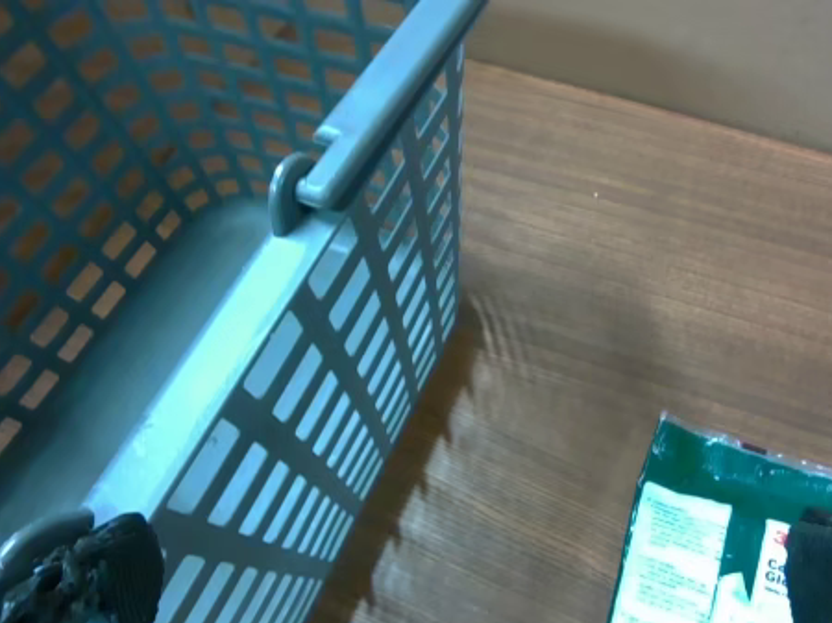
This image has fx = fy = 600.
Question: If the hand sits mid-frame, which side of it, right or left, has less room to spare because of the green packet located at [725, 492]?
[a] right [b] left
Answer: a

Question: Is the claim 'the basket located at [171, 174] is not on the right side of the photo' correct?
[a] yes [b] no
Answer: a

